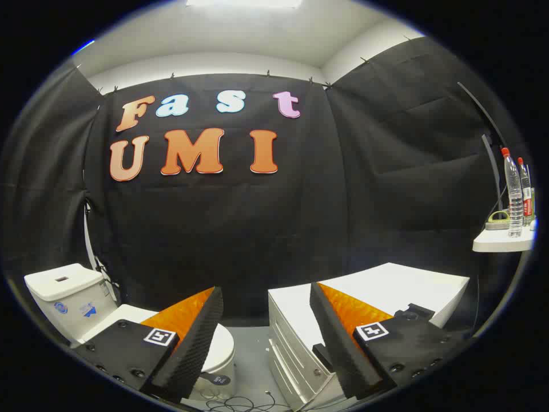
Give me the depth of the white drawer cabinet seen at (x=408, y=291).
A) 698 mm B) 423 mm
Answer: B
the depth at the point at (x=266, y=91)?
A) 755 mm B) 1976 mm C) 1221 mm D) 467 mm
Answer: C
Which is at less depth: the point at (x=286, y=305) or the point at (x=235, y=306)?
A) the point at (x=286, y=305) B) the point at (x=235, y=306)
Answer: A
What distance separates the point at (x=187, y=94) from the camera?
A) 1101 mm B) 2326 mm
Answer: A
is the camera less than 700 mm away from the point at (x=231, y=241)
A) No B) Yes
Answer: A
Guess how far the point at (x=254, y=281) is from the lens.
A) 10596 mm B) 1214 mm C) 5146 mm D) 2499 mm
Answer: B
Could you work out the distance between the white drawer cabinet seen at (x=408, y=291) and the point at (x=254, y=281)?
A) 1941 mm B) 1033 mm C) 550 mm
Answer: B
